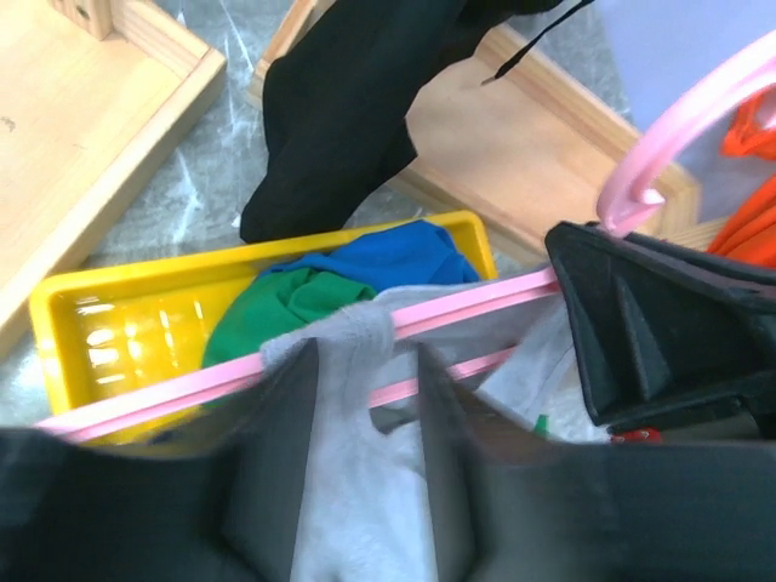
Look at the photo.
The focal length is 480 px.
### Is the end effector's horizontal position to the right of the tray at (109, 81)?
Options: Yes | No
Yes

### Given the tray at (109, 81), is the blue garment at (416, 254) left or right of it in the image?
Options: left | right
right

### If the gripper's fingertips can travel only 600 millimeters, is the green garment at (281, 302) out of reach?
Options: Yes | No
No

